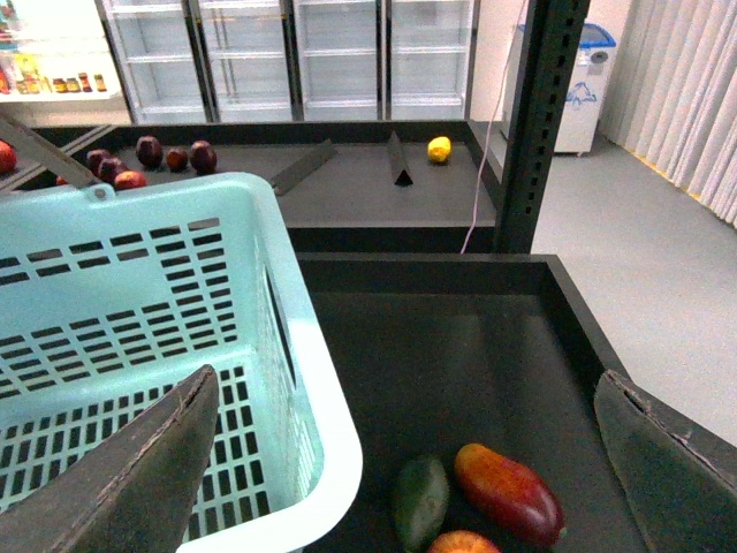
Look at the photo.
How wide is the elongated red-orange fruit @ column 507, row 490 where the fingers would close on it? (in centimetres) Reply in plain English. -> Edge to edge, the elongated red-orange fruit @ column 507, row 490 spans 6.2 centimetres.
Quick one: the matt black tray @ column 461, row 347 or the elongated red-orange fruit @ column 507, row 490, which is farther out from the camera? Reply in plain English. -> Of the elongated red-orange fruit @ column 507, row 490 and the matt black tray @ column 461, row 347, the more remote from the camera is the matt black tray.
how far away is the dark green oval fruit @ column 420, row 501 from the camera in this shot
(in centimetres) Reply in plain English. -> The camera is separated from the dark green oval fruit @ column 420, row 501 by 45.9 centimetres.
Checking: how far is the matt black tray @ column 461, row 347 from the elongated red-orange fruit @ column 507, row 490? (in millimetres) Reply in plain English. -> The matt black tray @ column 461, row 347 and the elongated red-orange fruit @ column 507, row 490 are 276 millimetres apart.
